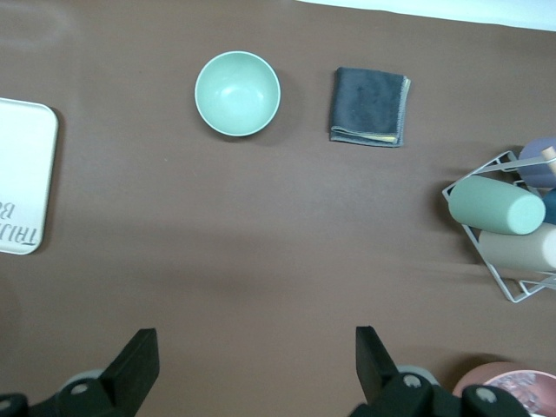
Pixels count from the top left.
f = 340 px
1. Hey, how wide's the grey cloth seen at <367, 115>, in centimetres? Round it. Return JSON.
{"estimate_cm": 13}
2. Measured side to side, is the green bowl seen at <238, 84> larger than 30 centimetres? Return JSON.
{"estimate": false}
3. Length of the straight line joining the green bowl seen at <238, 84> and the grey cloth seen at <367, 115>, in centimetres? Round it. Return JSON.
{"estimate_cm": 23}
4. Depth of the grey cloth seen at <367, 115> from the viewer, in centimetres? Round it. Return JSON.
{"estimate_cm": 57}
